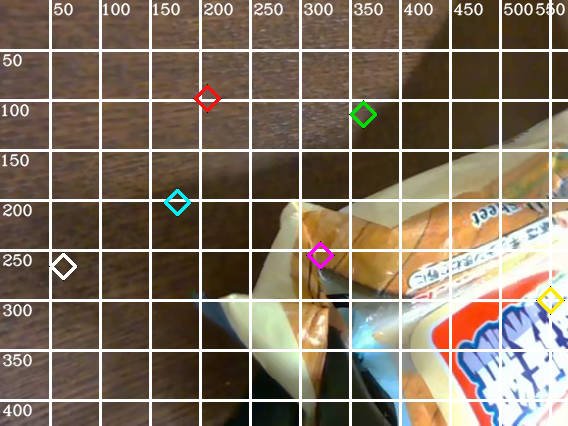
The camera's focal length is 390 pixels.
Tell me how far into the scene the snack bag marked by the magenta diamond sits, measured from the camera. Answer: I'd estimate 88mm.
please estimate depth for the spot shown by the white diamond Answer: 89mm from the camera.
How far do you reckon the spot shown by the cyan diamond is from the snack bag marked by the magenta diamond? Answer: Looks like 38mm.
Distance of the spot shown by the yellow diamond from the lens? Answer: That's 97mm.
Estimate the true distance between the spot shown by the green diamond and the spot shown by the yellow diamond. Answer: ~73mm
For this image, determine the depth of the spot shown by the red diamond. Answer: Depth: 99mm.
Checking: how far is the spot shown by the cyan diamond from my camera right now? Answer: It's roughly 97mm from the lens.
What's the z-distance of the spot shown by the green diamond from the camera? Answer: It's roughly 115mm from the lens.
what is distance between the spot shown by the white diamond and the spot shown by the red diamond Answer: approx 52mm
